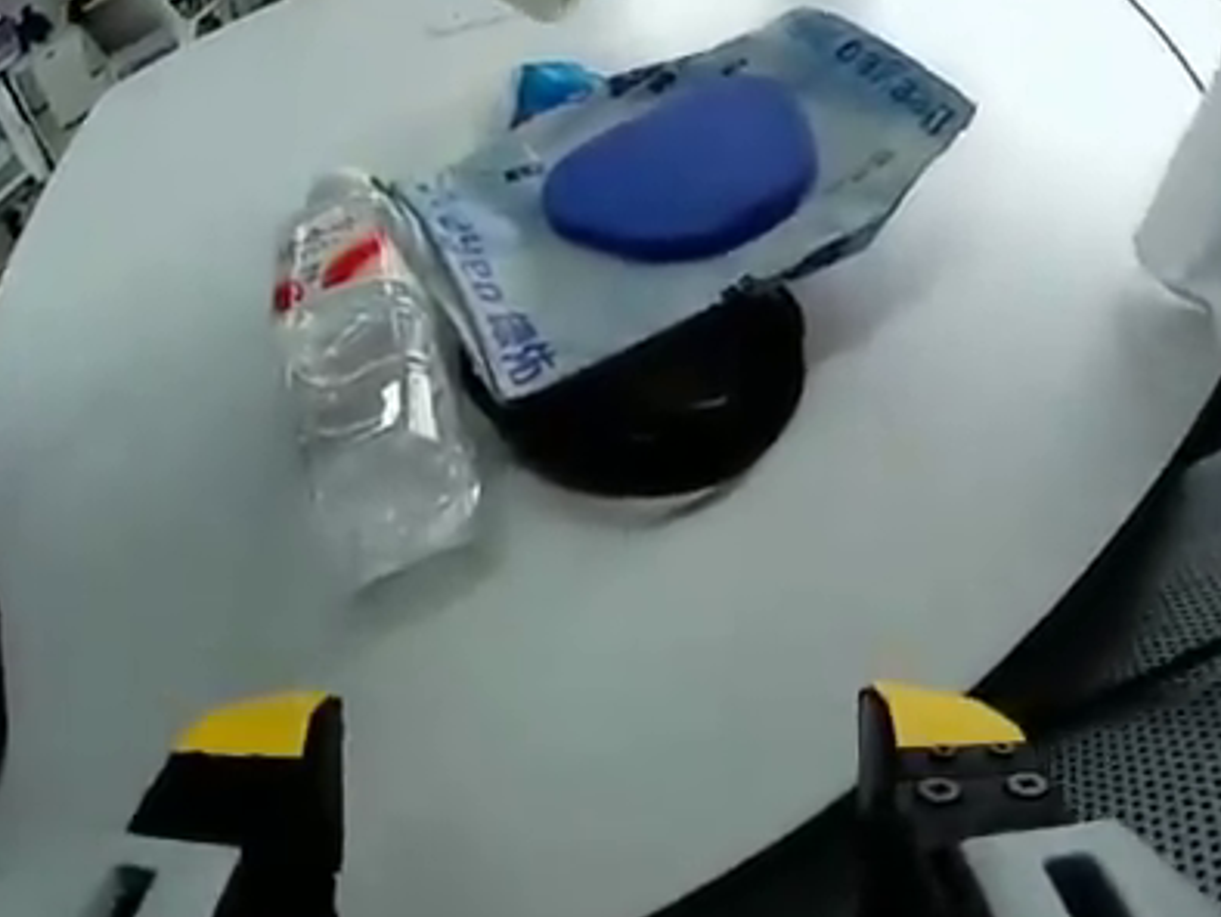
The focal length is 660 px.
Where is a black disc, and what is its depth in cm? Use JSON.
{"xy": [658, 413], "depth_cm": 19.5}
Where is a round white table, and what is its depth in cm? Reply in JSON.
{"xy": [209, 574], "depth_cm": 18.7}
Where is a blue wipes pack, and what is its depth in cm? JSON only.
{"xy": [680, 202], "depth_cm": 21.4}
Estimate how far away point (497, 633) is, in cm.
16.7
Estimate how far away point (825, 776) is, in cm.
13.3
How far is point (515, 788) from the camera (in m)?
0.140
